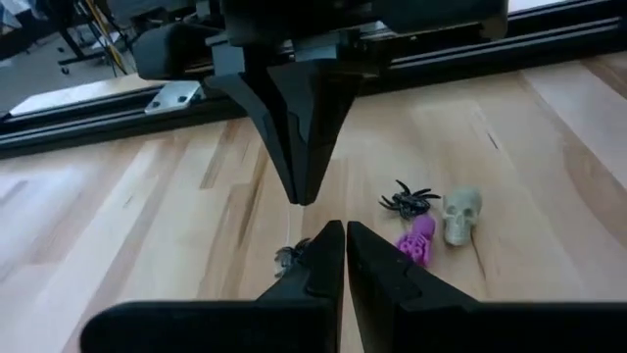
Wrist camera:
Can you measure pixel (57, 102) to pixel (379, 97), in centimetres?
About 46.7cm
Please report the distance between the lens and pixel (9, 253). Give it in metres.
About 0.241m
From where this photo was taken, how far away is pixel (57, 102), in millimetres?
About 454mm
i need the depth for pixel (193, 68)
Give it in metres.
About 0.189m
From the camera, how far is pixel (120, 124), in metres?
About 0.322m
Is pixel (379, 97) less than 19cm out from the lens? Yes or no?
No
